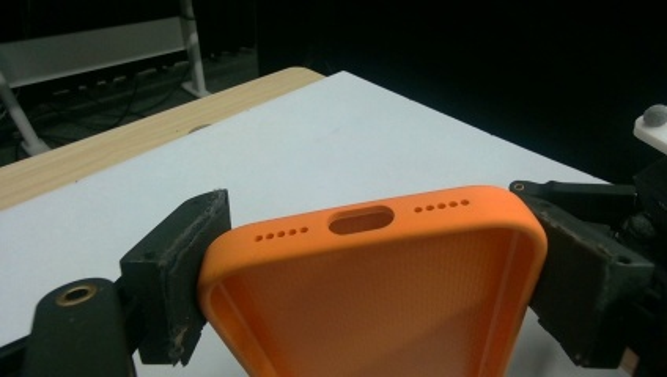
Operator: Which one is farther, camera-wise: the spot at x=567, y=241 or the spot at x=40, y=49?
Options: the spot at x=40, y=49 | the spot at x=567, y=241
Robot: the spot at x=40, y=49
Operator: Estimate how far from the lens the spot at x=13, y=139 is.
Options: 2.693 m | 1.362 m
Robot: 1.362 m
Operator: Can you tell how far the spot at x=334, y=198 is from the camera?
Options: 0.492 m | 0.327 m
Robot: 0.327 m
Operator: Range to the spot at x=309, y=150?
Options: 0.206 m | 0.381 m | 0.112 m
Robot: 0.381 m
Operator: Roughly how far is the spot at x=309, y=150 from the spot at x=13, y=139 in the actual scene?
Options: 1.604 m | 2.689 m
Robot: 1.604 m
